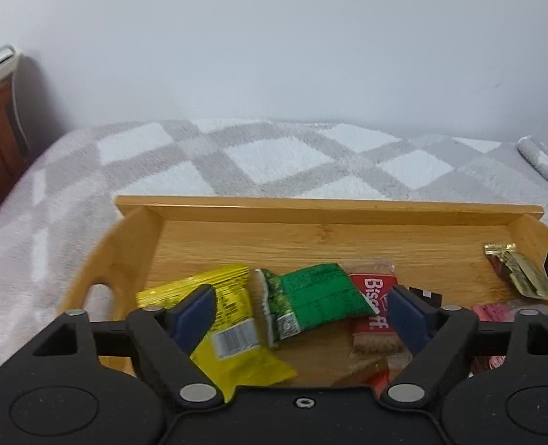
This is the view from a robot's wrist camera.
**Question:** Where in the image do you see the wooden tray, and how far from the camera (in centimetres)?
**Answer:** (x=330, y=212), 26.6 centimetres

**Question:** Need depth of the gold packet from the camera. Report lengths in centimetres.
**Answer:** 21.4 centimetres or so.

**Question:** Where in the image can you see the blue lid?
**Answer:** I can't spot any blue lid.

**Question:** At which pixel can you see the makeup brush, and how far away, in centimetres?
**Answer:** This photo doesn't show any makeup brush.

